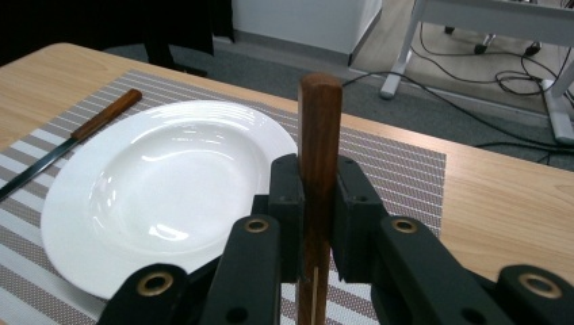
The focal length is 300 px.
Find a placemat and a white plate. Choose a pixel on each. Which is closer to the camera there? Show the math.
Placemat: at (404, 167), depth ≈ 30.8 cm
White plate: at (155, 187), depth ≈ 27.8 cm
Depths: 27.8 < 30.8
Answer: white plate
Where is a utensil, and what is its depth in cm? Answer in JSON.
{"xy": [130, 98], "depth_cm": 37.5}
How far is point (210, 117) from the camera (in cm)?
31.4
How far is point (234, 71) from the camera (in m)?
1.687
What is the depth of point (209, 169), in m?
0.294
